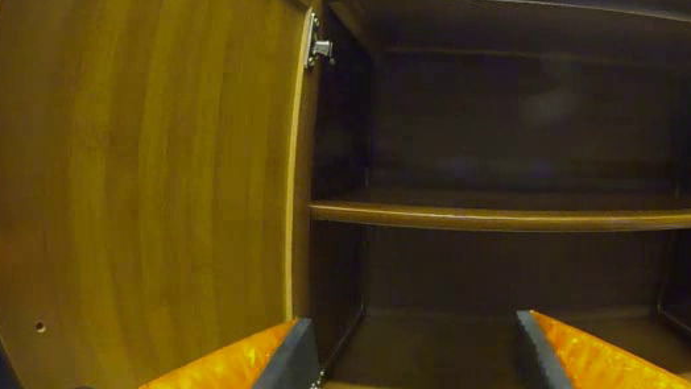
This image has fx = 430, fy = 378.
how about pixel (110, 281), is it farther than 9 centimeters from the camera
yes
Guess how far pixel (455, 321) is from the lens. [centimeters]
The camera is 70.4 centimeters from pixel (455, 321).
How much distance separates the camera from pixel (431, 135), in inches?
About 25.6 inches from the camera.
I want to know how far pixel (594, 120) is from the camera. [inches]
It's roughly 23.6 inches from the lens.
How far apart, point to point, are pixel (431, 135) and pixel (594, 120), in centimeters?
About 27.8 centimeters apart.
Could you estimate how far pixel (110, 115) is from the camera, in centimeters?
Close to 16.0 centimeters.
